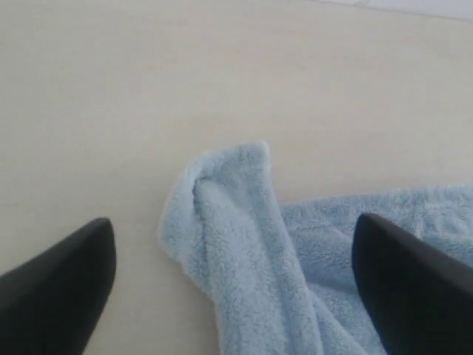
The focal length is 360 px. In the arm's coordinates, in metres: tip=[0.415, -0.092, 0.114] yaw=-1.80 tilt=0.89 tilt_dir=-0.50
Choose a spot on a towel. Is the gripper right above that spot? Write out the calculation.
Towel: pixel (270, 260)
Going straight down, the gripper lands at: (175, 303)
Error right in the picture ≈ 0.064 m
Error up in the picture ≈ 0.030 m
Picture right, in the arm's axes = (cos(yaw), sin(yaw)) = (cos(-1.80), sin(-1.80)) = (-0.227, -0.974)
Picture up, in the arm's axes = (-sin(yaw), cos(yaw)) = (0.974, -0.227)
Move = error right × picture right + error up × picture up = 0.064 × (-0.227, -0.974) + 0.030 × (0.974, -0.227) = (0.015, -0.069) m
Target = tip + move = (0.415, -0.092) + (0.015, -0.069) = (0.430, -0.161) m
Distance to move = √(0.015² + (-0.069)²) = 0.071 m
Lined up (within 0.02 m)? 0.071 ≥ 0.02, so no
